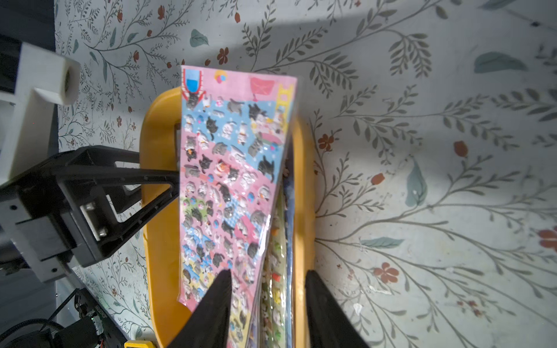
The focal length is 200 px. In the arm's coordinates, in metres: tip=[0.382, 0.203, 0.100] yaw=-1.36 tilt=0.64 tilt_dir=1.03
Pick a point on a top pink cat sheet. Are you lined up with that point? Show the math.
Top pink cat sheet: pixel (229, 165)
Spot straight below the gripper: (319, 228)
Gap right in the picture ≈ -0.047 m
Gap up in the picture ≈ 0.052 m
Picture right, in the arm's axes = (cos(yaw), sin(yaw)) = (cos(-1.36), sin(-1.36)) = (0.209, -0.978)
Picture up, in the arm's axes = (-sin(yaw), cos(yaw)) = (0.978, 0.209)
Move = gap right × picture right + gap up × picture up = -0.047 × (0.209, -0.978) + 0.052 × (0.978, 0.209) = (0.041, 0.057) m
Target = tip + move = (0.382, 0.203) + (0.041, 0.057) = (0.423, 0.260) m
Length of the move = √(0.041² + 0.057²) = 0.070 m
Lined up (within 0.02 m)? 0.070 ≥ 0.02, so no
